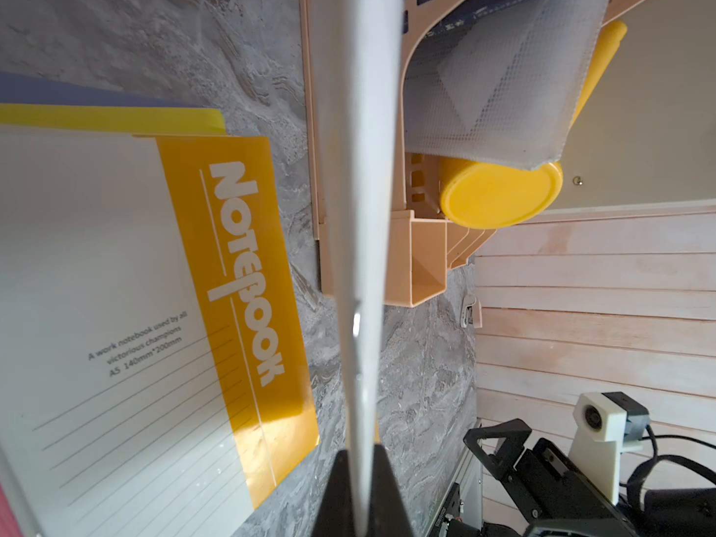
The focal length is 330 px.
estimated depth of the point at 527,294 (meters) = 0.76
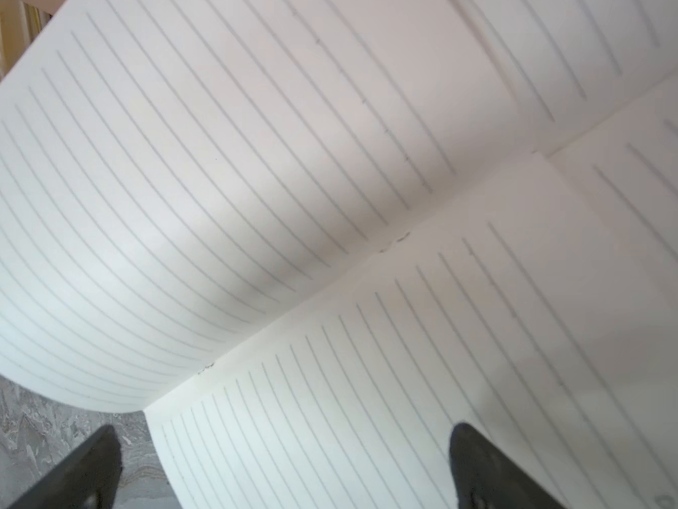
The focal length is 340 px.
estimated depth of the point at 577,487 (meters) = 0.12
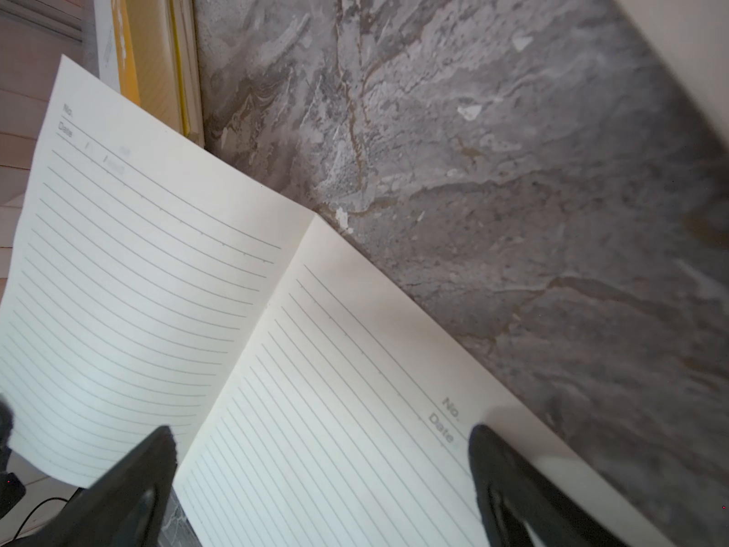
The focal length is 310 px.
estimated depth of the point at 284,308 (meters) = 0.16
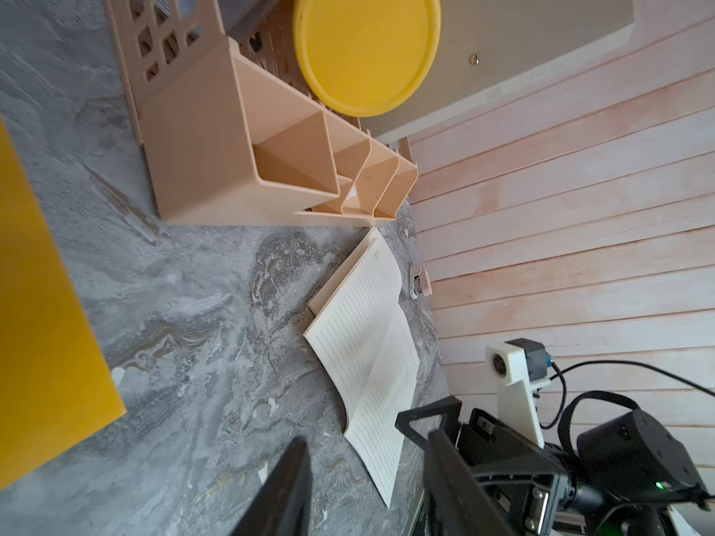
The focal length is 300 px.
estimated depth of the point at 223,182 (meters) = 0.17
